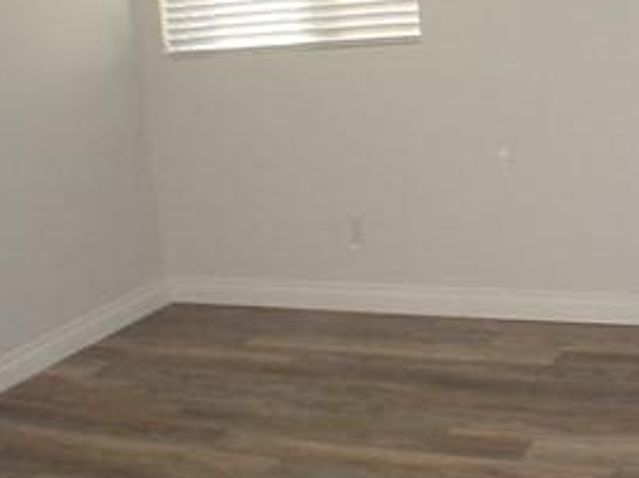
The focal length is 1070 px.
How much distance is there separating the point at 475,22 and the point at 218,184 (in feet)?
4.38

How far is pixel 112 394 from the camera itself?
3.80 metres

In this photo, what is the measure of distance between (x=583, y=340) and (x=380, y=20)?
1.44 meters

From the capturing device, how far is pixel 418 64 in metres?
4.07

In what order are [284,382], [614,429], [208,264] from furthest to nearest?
[208,264] > [284,382] > [614,429]

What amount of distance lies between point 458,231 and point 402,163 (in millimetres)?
347

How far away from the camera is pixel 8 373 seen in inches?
157

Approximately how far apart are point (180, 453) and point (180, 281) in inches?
65.3

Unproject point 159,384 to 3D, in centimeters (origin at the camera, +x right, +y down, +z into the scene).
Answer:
(-54, 50, 383)

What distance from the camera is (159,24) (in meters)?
4.59

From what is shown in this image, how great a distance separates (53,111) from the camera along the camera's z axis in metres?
4.21

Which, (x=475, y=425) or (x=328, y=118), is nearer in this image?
(x=475, y=425)

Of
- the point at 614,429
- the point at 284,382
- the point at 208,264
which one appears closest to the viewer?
the point at 614,429

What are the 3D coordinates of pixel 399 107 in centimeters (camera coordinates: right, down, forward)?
(31, -51, 414)

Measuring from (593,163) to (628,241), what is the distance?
313mm

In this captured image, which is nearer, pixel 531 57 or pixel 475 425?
pixel 475 425

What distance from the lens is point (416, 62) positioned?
4.07 m

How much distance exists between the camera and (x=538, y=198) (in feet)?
12.9

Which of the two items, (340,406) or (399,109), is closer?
(340,406)

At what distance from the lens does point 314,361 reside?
3886 millimetres

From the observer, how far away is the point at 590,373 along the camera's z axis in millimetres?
3455

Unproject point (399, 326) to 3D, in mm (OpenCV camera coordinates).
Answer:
(314, 339, 4178)

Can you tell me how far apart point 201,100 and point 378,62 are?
2.71 feet
